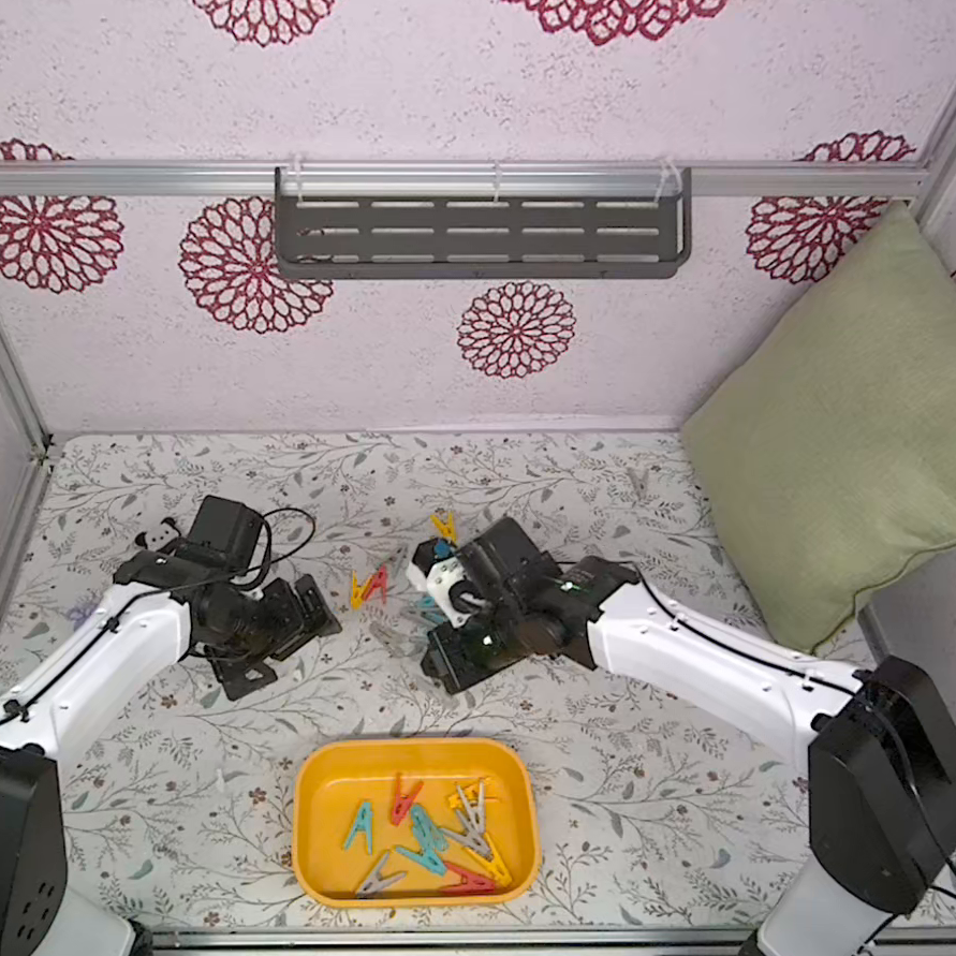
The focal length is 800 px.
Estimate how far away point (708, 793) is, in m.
0.887
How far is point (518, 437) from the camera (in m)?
1.241
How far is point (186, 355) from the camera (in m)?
1.168
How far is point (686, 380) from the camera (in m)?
1.218
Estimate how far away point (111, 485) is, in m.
1.189
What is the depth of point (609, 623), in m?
0.593
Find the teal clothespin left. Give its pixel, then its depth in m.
(364, 820), 0.854 m
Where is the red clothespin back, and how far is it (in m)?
(406, 798), 0.873 m
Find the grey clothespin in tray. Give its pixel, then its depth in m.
(371, 884), 0.816 m
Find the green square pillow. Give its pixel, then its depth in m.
(885, 418), 0.873 m
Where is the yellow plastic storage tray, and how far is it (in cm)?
(378, 823), 86.1 cm
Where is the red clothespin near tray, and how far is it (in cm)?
(468, 883), 81.8 cm
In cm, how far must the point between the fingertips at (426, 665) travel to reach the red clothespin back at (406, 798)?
15.0
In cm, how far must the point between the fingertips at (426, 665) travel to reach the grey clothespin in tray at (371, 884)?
22.7
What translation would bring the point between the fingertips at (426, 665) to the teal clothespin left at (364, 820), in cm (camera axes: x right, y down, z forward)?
-6.7, 16.4, -0.9
